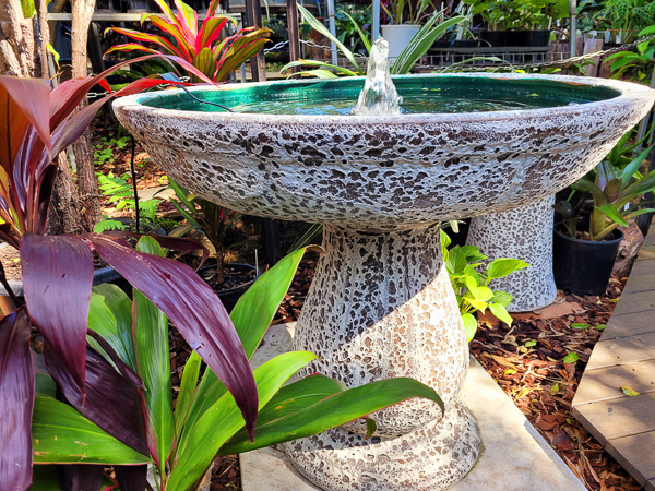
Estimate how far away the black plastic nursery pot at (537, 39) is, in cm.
330.8
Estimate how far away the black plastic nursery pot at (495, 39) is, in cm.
349.8
